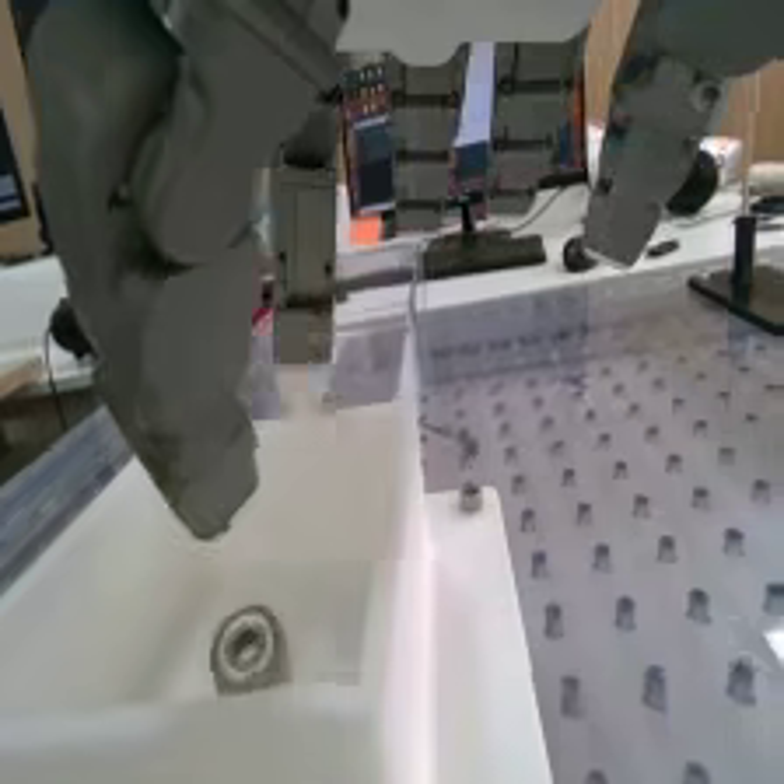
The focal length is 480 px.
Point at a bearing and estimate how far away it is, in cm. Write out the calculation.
Position in the image: (250, 649)
Edge pixels: (211, 649), (285, 649)
Size in the image = 285 - 211 = 74 px
True size ≈ 2.5 cm
Depth = focal length * true size / size in the image = 480 * 2.5 / 74 = 16.2 cm
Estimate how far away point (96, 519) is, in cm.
15.6
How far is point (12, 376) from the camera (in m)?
0.84
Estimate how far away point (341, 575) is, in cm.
19.5
